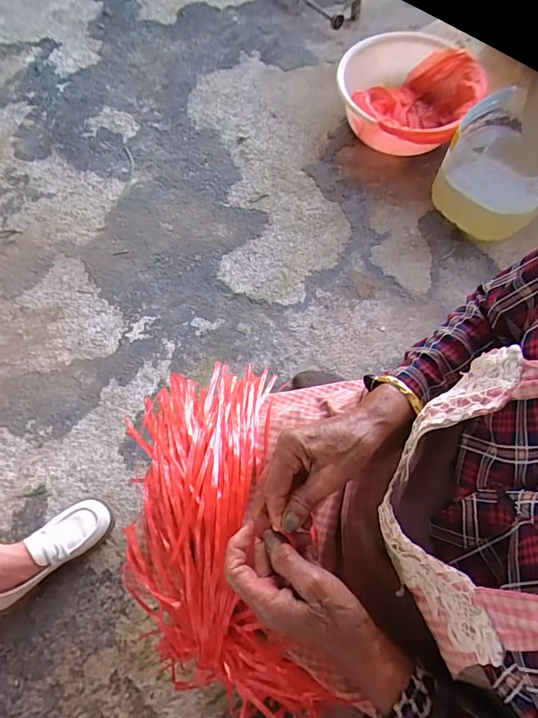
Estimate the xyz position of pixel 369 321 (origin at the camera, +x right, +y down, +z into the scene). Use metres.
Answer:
(0.222, -0.082, 0.966)

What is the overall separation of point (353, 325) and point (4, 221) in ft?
2.922

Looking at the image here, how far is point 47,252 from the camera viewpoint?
1.044 metres

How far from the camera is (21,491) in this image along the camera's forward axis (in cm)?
84.2

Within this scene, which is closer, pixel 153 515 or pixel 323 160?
pixel 153 515

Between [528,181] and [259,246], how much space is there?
572mm

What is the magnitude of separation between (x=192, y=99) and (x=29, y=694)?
1.361 m

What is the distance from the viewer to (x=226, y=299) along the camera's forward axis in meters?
0.986

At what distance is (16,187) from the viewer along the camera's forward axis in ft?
3.641

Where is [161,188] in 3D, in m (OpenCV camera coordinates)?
(-0.267, -0.423, 1.084)

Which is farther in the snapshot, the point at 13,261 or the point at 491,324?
the point at 13,261

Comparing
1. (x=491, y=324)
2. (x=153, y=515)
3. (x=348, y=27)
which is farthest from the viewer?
(x=348, y=27)

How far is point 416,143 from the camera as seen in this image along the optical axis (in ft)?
3.568

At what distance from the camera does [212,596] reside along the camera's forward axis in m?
0.427

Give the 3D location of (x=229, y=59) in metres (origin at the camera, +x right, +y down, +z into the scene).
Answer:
(-0.109, -0.832, 1.212)

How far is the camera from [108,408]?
90.2 centimetres

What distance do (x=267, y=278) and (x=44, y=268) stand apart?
525mm

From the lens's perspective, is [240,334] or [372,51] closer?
[240,334]

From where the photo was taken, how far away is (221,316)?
3.192ft

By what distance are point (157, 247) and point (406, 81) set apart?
826mm

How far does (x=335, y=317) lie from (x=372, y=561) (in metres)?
0.630

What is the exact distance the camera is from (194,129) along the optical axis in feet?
3.769

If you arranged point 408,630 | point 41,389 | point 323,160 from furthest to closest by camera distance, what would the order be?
point 323,160, point 41,389, point 408,630
